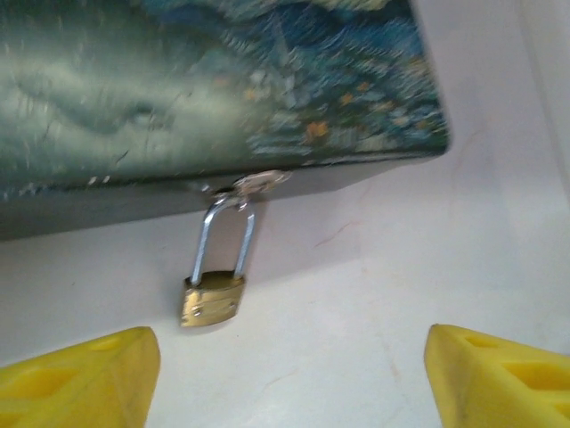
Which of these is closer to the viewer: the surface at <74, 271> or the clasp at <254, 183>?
The clasp at <254, 183>.
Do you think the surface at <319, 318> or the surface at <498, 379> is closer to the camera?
The surface at <498, 379>.
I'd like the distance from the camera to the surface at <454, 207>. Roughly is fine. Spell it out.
Thirty-four centimetres.
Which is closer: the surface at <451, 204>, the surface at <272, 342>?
The surface at <272, 342>.
